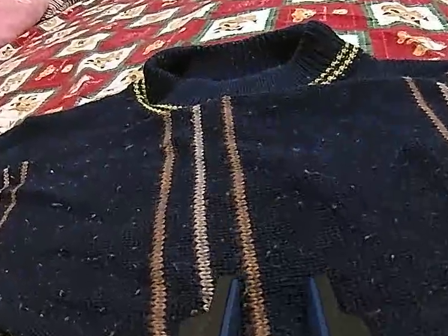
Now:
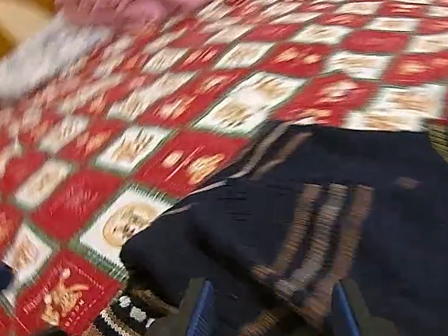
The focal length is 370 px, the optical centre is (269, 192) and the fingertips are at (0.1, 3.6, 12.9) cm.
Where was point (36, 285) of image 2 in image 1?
out of view
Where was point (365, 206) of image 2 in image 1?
[23, 180]
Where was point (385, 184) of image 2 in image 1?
[60, 151]
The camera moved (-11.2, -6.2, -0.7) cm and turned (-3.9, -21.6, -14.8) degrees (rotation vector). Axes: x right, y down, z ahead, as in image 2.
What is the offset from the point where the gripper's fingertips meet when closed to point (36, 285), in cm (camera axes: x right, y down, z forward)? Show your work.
Match in image 1: out of view, so can't triangulate
Depth ≈ 27.5 cm
Right of the camera ≈ -20.8 cm
Down from the camera ≈ 8.3 cm
From the fingertips = (right, down, depth) - fingertips = (-20.8, 8.3, 27.5) - (0.1, 3.6, 12.9) = (-20.9, 4.7, 14.6) cm
Between the fingers? no
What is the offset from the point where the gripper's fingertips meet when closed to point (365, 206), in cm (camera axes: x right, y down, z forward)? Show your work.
Match in image 1: (23, 180)
Lens distortion: too large to triangulate
Depth ≈ 24.2 cm
Right of the camera = (x - centre x) × depth / focal length = (365 - 269) × 24.2 / 370 = 6.3 cm
Down from the camera = (y - centre y) × depth / focal length = (206 - 192) × 24.2 / 370 = 0.9 cm
From the fingertips = (right, down, depth) - fingertips = (6.3, 0.9, 24.2) - (0.1, 3.6, 12.9) = (6.2, -2.7, 11.3) cm
Between the fingers? no
